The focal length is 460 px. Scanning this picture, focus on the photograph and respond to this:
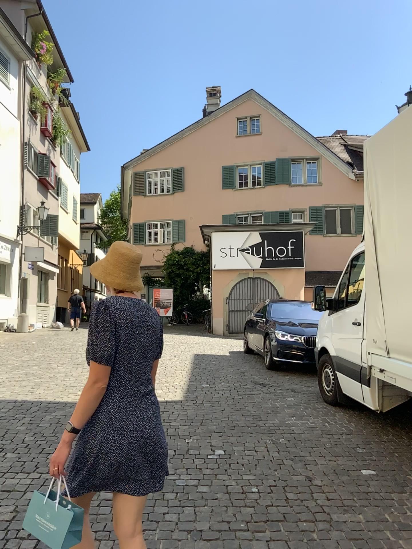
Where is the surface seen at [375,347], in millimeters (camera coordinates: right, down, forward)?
(1659, 733, 4508)

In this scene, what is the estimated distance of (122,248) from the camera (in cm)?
204

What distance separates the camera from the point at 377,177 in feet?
14.5

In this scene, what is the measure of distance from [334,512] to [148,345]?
2.15m

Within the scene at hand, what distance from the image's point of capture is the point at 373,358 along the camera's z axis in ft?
14.9

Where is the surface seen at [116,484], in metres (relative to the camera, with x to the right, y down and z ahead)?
(-0.38, 0.90, 1.94)

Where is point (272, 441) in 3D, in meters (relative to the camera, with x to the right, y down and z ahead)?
(0.65, 1.68, 4.55)

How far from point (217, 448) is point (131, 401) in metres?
2.72

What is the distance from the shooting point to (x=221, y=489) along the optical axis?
3.55 meters

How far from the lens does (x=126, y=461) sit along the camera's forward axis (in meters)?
1.89

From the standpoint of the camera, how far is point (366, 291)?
15.2 ft

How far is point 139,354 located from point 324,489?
2.41 meters

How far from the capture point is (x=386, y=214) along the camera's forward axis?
439 cm

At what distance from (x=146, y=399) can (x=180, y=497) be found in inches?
69.4

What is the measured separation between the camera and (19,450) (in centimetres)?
397

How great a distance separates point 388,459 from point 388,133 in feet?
9.98

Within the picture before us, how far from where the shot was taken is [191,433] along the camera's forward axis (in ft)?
15.6
